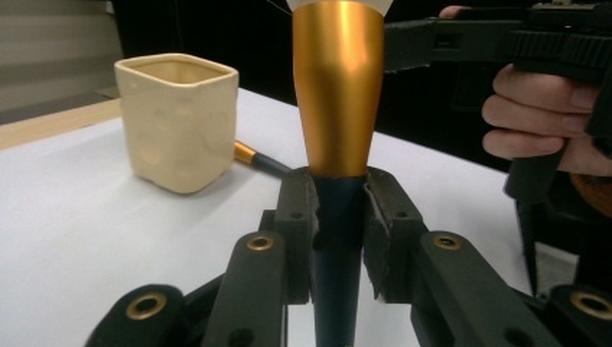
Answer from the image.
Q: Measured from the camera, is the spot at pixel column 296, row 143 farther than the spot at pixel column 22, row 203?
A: yes
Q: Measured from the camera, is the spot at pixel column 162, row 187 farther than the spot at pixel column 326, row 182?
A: yes
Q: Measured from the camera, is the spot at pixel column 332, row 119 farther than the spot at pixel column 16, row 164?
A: no
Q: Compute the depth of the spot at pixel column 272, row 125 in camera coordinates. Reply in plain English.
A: The z-distance from the camera to the spot at pixel column 272, row 125 is 46.3 centimeters.
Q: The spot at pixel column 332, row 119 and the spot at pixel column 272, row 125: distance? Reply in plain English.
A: The 3D distance between the spot at pixel column 332, row 119 and the spot at pixel column 272, row 125 comes to 39.4 centimeters.
